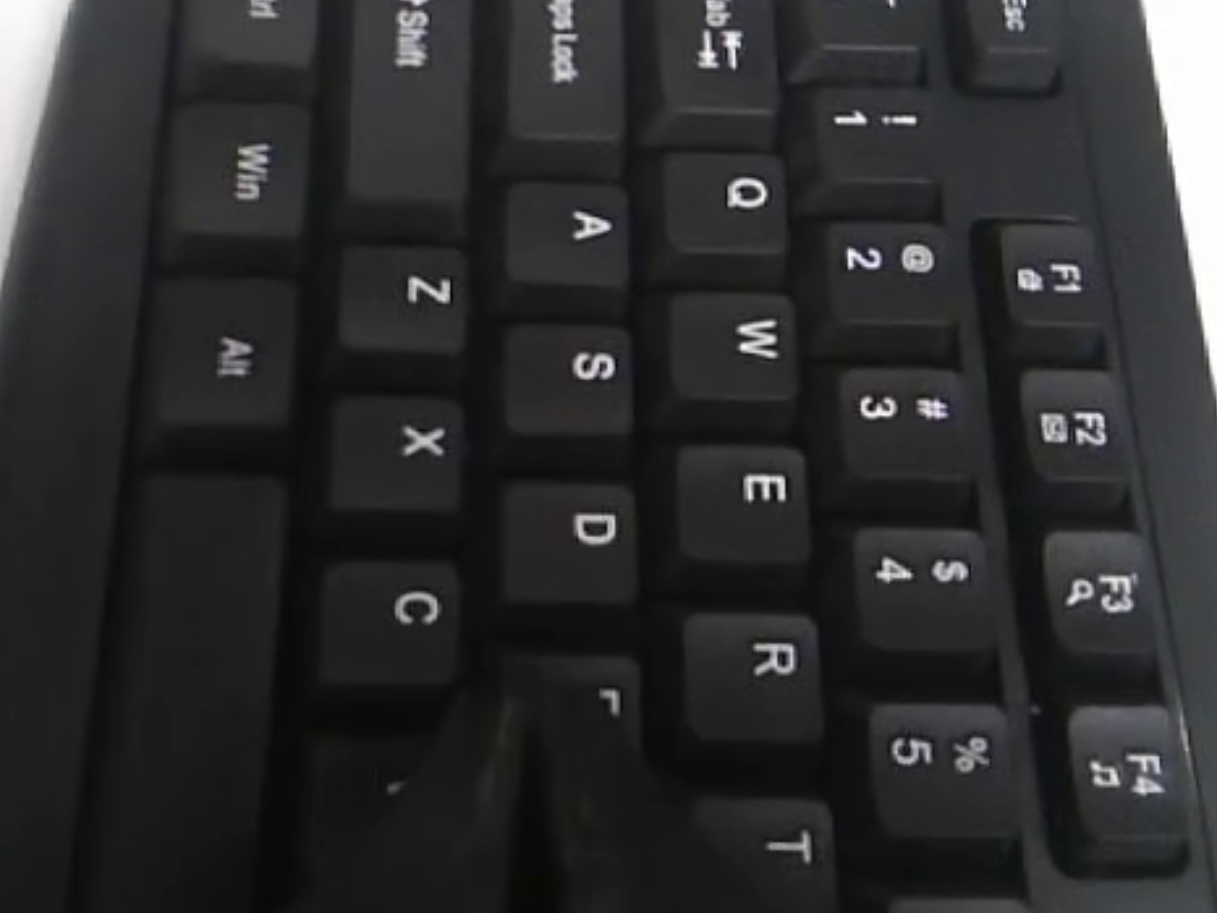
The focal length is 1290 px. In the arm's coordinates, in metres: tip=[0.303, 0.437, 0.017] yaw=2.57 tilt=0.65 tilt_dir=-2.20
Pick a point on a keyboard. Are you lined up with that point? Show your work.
Keyboard: pixel (595, 385)
Where the gripper would land if lowered straight down: (523, 855)
Error right in the picture ≈ 0.008 m
Error up in the picture ≈ 0.052 m
Picture right, in the arm's axes = (cos(yaw), sin(yaw)) = (cos(2.57), sin(2.57)) = (-0.841, 0.541)
Picture up, in the arm's axes = (-sin(yaw), cos(yaw)) = (-0.541, -0.841)
Move = error right × picture right + error up × picture up = 0.008 × (-0.841, 0.541) + 0.052 × (-0.541, -0.841) = (-0.035, -0.039) m
Target = tip + move = (0.303, 0.437) + (-0.035, -0.039) = (0.268, 0.398) m
Length of the move = √((-0.035)² + (-0.039)²) = 0.052 m
Lined up (within 0.02 m)? 0.052 ≥ 0.02, so no
